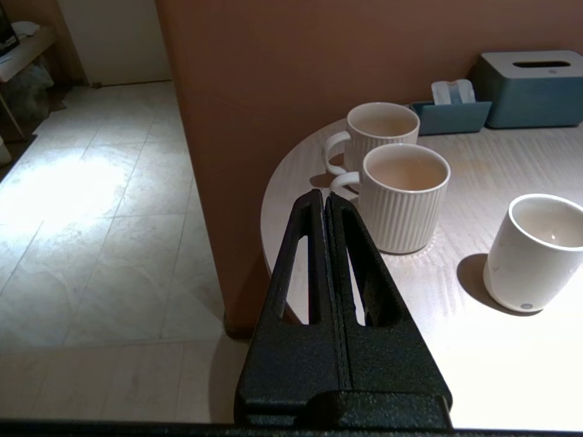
What's the z-distance of the small plain cup from the camera? Answer in a sentence. Answer: The estimated depth of the small plain cup from the camera is 13 inches.
Sanity check: how long is the small plain cup really? Answer in a sentence. Answer: End to end, the small plain cup spans about 5 inches.
